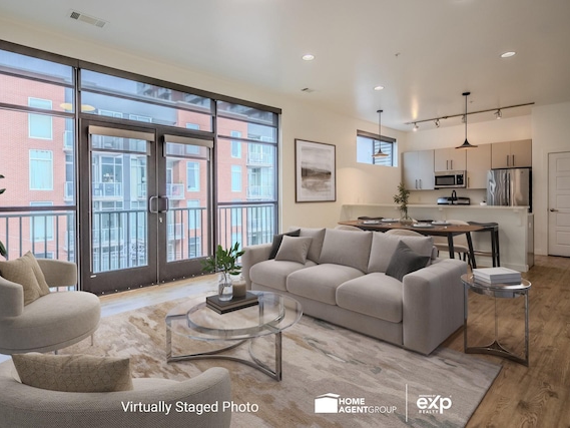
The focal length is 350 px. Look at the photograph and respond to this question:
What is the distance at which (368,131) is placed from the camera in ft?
25.9

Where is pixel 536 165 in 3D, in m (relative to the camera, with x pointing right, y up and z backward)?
(4.90, 0.94, -6.72)

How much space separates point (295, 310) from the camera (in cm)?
245

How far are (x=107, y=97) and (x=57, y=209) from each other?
142cm

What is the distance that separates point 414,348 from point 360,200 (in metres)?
5.36

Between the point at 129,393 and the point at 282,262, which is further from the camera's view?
the point at 282,262

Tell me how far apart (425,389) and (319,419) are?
721mm

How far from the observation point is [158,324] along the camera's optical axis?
3.18 metres

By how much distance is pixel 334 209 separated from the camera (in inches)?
277

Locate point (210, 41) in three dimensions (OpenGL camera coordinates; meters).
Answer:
(-0.83, 1.92, -3.86)

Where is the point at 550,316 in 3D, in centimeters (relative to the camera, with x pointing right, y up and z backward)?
(257, -99, -334)

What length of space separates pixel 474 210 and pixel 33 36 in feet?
20.9

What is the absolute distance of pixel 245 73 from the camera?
489 centimetres

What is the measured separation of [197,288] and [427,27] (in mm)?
3942

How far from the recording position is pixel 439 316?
103 inches

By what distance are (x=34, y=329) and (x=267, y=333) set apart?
56.3 inches

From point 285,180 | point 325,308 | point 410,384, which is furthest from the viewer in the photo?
point 285,180

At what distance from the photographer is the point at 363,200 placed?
780 cm

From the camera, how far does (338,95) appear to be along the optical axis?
232 inches

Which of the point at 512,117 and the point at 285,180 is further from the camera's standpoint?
the point at 512,117

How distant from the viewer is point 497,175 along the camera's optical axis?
7.11 m

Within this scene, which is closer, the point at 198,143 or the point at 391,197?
the point at 198,143

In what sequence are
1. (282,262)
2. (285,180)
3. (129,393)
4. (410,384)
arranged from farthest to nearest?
(285,180)
(282,262)
(410,384)
(129,393)
